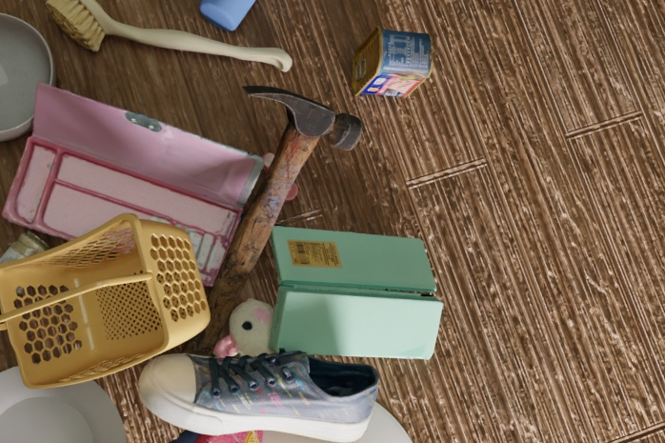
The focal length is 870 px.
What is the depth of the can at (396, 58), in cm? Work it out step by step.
Endpoints: (351, 65), (432, 65)
True size ≈ 8.7 cm
Size in pixels = 432 - 351 = 81 px
Distance from the camera = focal length · true size / size in pixels = 870 · 8.7 / 81 = 93.4 cm
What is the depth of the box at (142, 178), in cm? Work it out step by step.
Endpoints: (23, 151), (238, 221)
True size ≈ 22.8 cm
Size in pixels = √((238 - 23)² + (221 - 151)²) = 226 px
Distance from the camera = focal length · true size / size in pixels = 870 · 22.8 / 226 = 87.8 cm
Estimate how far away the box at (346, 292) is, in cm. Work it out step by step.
Endpoints: (275, 305), (442, 305)
True size ≈ 17.2 cm
Size in pixels = 442 - 275 = 167 px
Distance from the camera = focal length · true size / size in pixels = 870 · 17.2 / 167 = 89.6 cm
